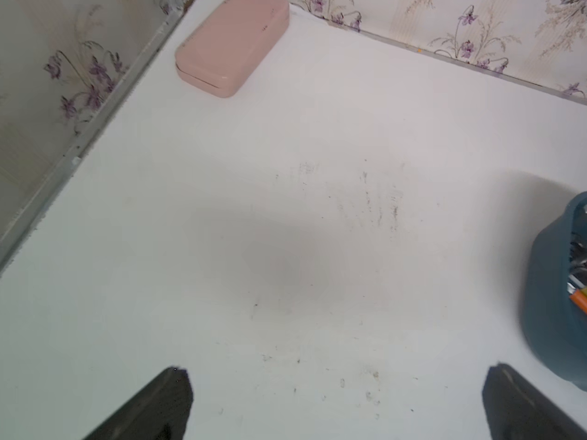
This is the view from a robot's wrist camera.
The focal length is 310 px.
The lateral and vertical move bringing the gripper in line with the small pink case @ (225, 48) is 0.12 meters to the left and 0.08 meters up.
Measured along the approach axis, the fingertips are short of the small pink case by 0.32 meters.
